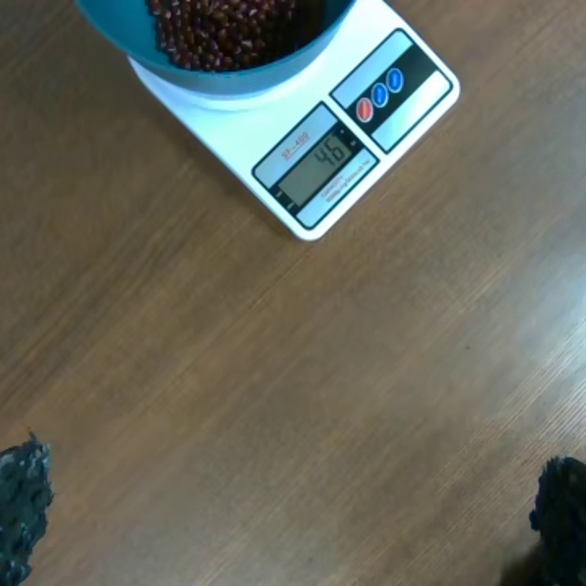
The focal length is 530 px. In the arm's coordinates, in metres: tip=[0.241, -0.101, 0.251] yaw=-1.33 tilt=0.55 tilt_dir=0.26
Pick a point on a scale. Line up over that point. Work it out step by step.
Scale: at (334, 147)
Going straight down, the gripper lands at: (304, 381)
Error right in the picture ≈ 0.019 m
Error up in the picture ≈ 0.155 m
Picture right, in the arm's axes = (cos(yaw), sin(yaw)) = (cos(-1.33), sin(-1.33)) = (0.238, -0.971)
Picture up, in the arm's axes = (-sin(yaw), cos(yaw)) = (0.971, 0.238)
Move = error right · picture right + error up · picture up = 0.019 · (0.238, -0.971) + 0.155 · (0.971, 0.238) = (0.155, 0.018) m
Goal = tip + move = (0.241, -0.101) + (0.155, 0.018) = (0.396, -0.083) m
Distance to move = √(0.155² + 0.018²) = 0.156 m
Lined up before the move (within 0.02 m)? 0.156 ≥ 0.02, so no
